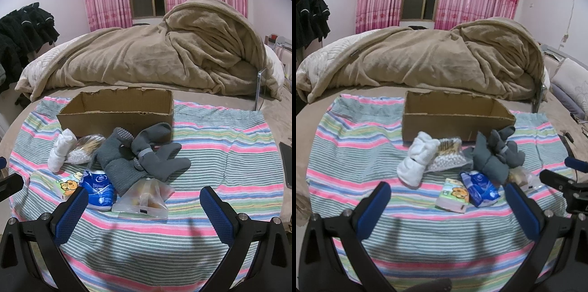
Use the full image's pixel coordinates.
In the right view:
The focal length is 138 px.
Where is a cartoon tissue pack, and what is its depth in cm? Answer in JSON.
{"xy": [454, 199], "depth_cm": 18.9}
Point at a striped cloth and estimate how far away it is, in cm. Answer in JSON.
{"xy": [358, 157], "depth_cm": 25.9}
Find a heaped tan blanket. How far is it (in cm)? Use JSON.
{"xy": [425, 56], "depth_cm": 44.3}
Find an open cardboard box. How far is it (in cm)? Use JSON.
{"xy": [457, 128], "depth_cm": 27.1}
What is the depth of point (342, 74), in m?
0.386
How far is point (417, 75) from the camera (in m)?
0.475
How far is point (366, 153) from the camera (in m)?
0.270
